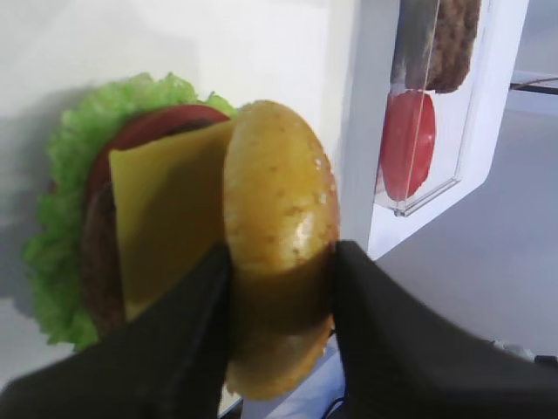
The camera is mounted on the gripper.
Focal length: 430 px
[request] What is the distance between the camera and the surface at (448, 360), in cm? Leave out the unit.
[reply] 6.3
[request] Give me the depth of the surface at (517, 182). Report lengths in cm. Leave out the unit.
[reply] 120.7
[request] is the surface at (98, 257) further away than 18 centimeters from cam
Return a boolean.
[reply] False
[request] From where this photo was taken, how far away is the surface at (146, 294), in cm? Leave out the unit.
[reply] 13.5
